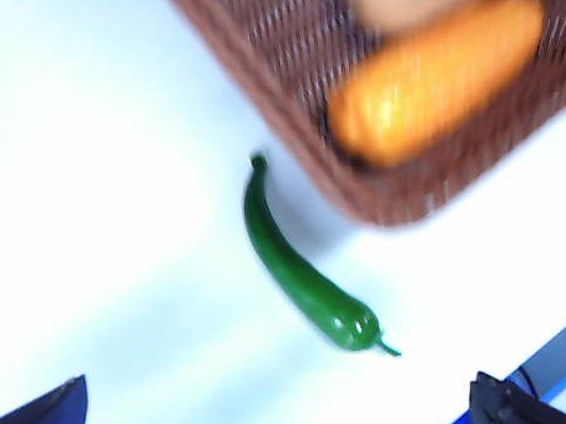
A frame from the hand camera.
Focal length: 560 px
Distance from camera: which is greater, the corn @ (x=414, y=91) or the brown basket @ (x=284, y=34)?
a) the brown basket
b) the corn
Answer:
a)
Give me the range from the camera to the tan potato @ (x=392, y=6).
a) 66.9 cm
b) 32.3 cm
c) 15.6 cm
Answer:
b)
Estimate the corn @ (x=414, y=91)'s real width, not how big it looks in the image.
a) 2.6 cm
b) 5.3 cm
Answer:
b)
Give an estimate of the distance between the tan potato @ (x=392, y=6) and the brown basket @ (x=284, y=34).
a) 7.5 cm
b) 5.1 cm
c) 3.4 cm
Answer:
a)
